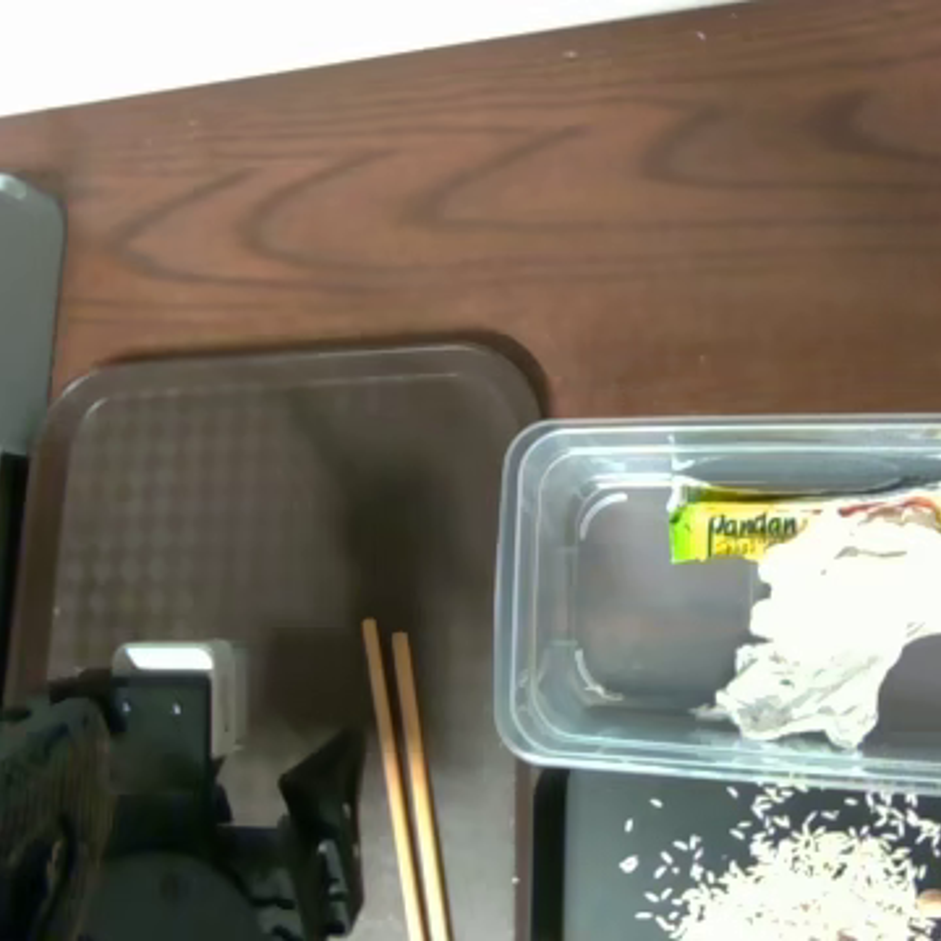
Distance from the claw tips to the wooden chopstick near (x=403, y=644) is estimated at 35.1 centimeters.
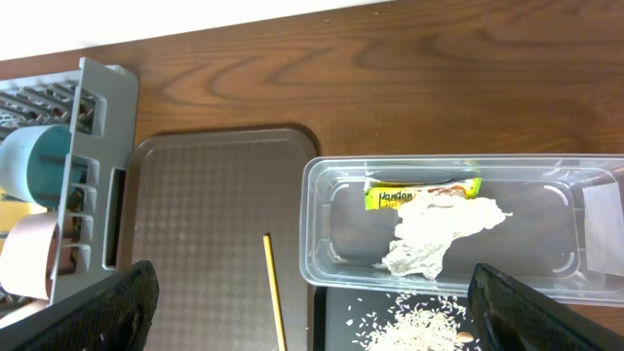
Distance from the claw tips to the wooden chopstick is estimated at 34.9 centimeters.
